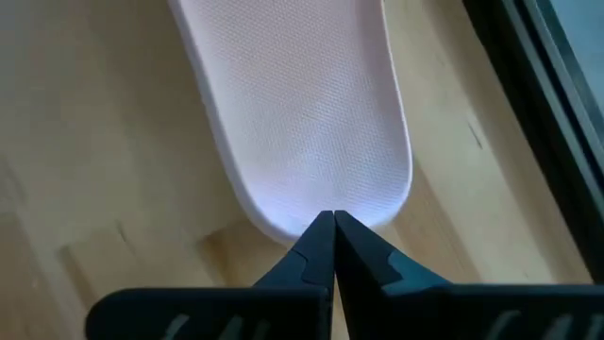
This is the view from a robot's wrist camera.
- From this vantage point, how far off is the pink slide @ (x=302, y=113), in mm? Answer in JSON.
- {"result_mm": 135}
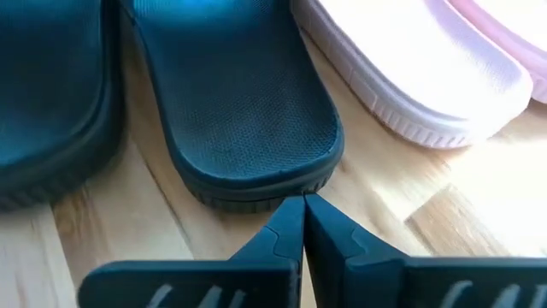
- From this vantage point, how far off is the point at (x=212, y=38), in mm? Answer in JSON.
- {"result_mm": 148}
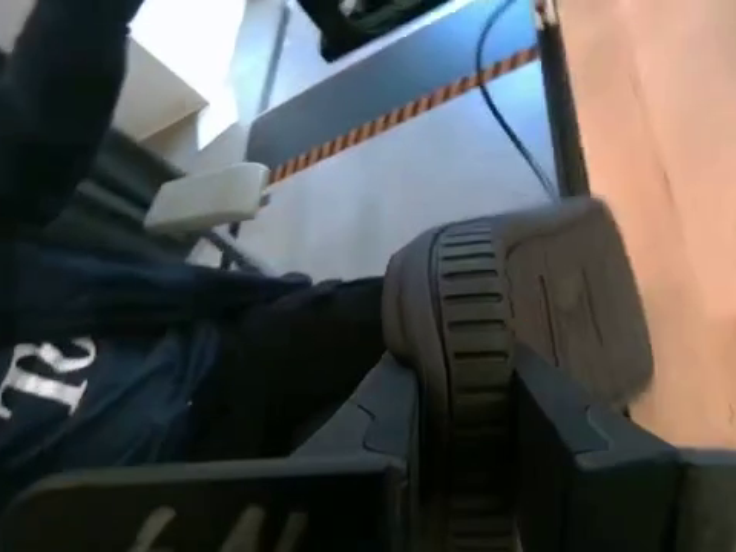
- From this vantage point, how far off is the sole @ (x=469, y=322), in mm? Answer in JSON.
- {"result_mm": 89}
